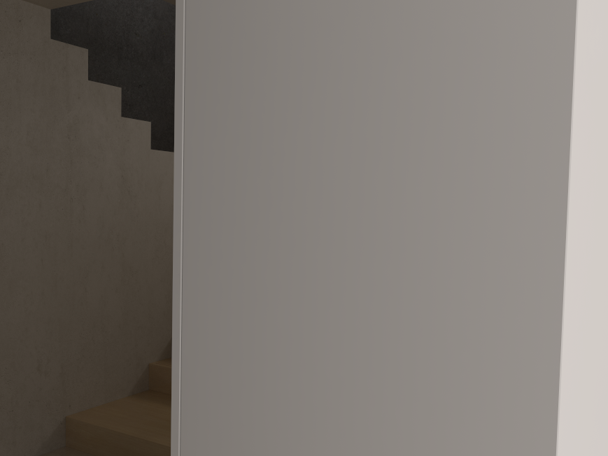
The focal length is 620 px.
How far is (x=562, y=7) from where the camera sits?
2.26ft

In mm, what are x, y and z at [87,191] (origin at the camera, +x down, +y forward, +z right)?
(-214, 3756, -1289)

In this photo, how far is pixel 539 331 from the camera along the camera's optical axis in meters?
0.71

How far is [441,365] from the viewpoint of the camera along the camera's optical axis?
30.4 inches

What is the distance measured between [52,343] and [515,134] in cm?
341

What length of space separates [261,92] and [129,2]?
4578mm

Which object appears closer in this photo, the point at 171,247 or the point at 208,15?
the point at 208,15

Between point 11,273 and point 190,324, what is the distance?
2.74 metres

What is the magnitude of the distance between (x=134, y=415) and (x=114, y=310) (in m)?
0.68

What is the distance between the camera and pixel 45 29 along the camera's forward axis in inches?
137

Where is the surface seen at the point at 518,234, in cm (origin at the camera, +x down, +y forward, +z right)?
(1, 72, 25)

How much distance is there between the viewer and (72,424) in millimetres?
3643

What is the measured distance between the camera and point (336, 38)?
844mm

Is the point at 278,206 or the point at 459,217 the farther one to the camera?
the point at 278,206

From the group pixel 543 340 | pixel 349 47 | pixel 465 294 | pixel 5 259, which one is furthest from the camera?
pixel 5 259

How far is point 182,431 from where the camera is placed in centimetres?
101

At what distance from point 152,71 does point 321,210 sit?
4.73m

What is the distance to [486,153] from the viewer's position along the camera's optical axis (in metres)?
0.74

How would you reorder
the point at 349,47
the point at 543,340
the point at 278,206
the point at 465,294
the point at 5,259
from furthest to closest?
1. the point at 5,259
2. the point at 278,206
3. the point at 349,47
4. the point at 465,294
5. the point at 543,340

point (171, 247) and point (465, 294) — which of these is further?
point (171, 247)

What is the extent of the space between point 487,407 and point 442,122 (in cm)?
35

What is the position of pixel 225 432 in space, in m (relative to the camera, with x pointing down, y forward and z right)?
(0.32, 0.96, -0.12)

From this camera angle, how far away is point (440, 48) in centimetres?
77
